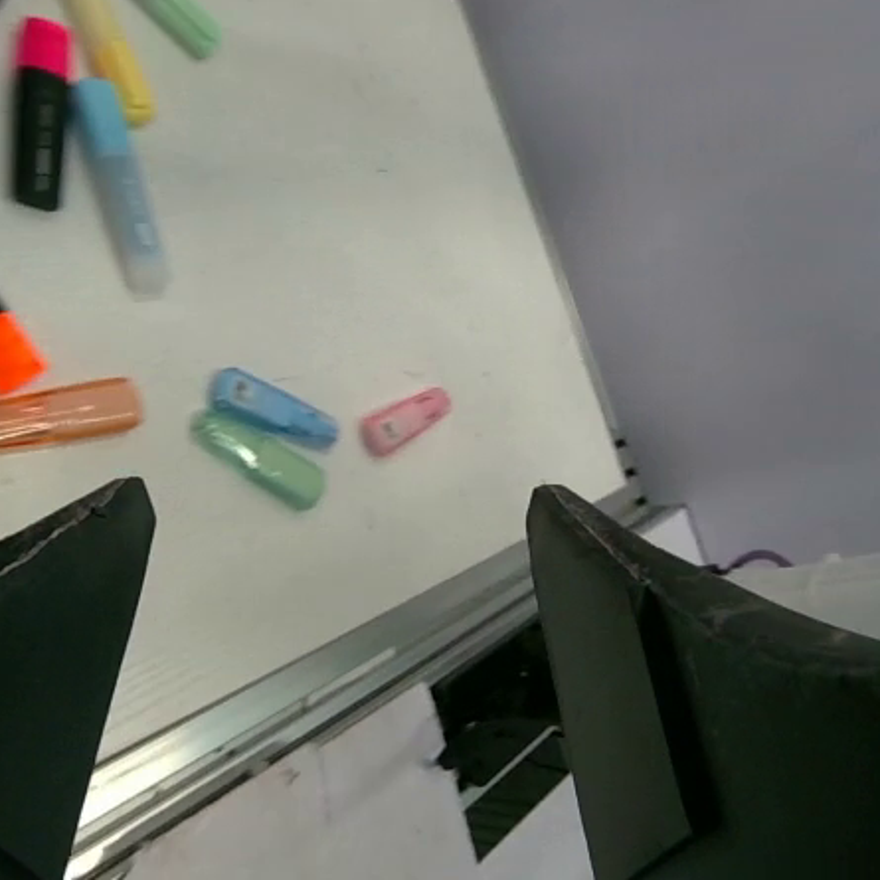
> Looking at a transparency of this image from its reverse side, is the green marker near (271, 465) to the left or right?
A) right
B) left
A
> Moving your eyes upward from the bottom of the picture, which do you hit first: the green marker near (271, 465) or the blue marker near (105, 133)?
A) the blue marker
B) the green marker
B
> Someone told to hand over the right one of the blue marker near (105, 133) and the green marker near (271, 465), as seen in this photo, gives the blue marker near (105, 133). Was that wrong?
A) no
B) yes
B
> To centre the blue marker near (105, 133) by trimming the frame, which side should I trim, left or right?
A) left
B) right
B
> With a dark bar growing down from the image's top, would the pink marker near (404, 420) stay uncovered longer than the blue marker near (105, 133)?
A) yes
B) no
A
